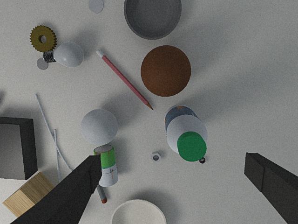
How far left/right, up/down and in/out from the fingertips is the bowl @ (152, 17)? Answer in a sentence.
1.5 cm left, 14.0 cm up and 18.3 cm forward to get there.
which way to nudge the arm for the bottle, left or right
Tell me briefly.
Right, judging by the image.
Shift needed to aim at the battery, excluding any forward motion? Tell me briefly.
Roughly 8.7 cm left and 8.7 cm down.
